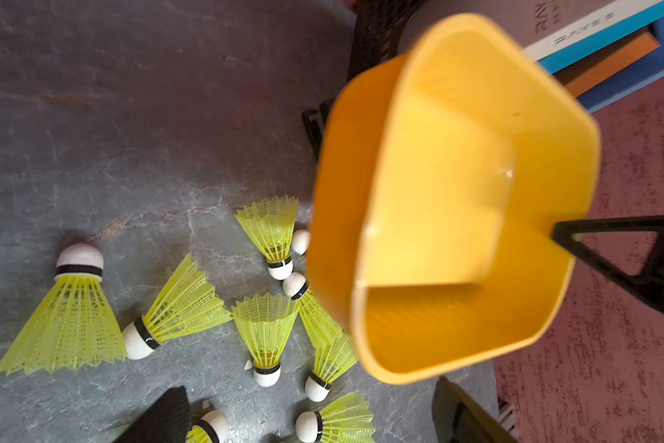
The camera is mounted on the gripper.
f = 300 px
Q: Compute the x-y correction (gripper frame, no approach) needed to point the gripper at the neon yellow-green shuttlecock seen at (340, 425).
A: 3 centimeters right, then 23 centimeters down.
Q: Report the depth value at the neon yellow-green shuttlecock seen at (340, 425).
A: ~32 centimeters.
